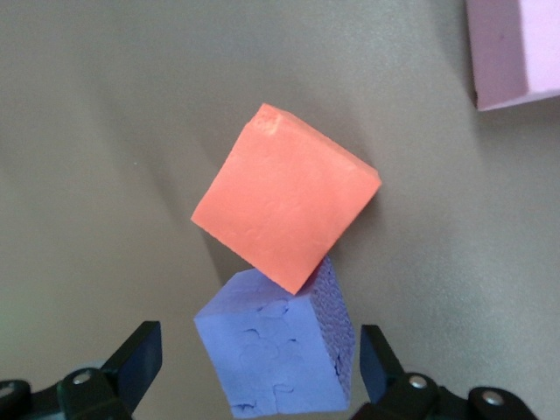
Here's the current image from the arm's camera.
Operator: The purple cube at (276, 353) and the orange cube at (283, 206): distance?
Robot: 7.1cm
Operator: Let me know the depth of the purple cube at (276, 353).
Robot: 15.8cm
Operator: Depth reading at the orange cube at (283, 206)?
Robot: 14.2cm
Operator: How much distance separates the camera from the surface at (10, 286)?
Robot: 27.6cm
Operator: Which is nearer to us in this shot, the surface at (130, 218) or the surface at (453, 33)?
Robot: The surface at (453, 33)
Operator: Does the gap between the lens and the surface at (472, 95) exceed 25cm? (Y/N)
Robot: N
Operator: Tell me how far into the scene the surface at (118, 70) sits, measured from the camera.
Robot: 21.0cm
Operator: Please verify whether the lens is less than 10cm from the surface at (178, 82). (Y/N)
Robot: N
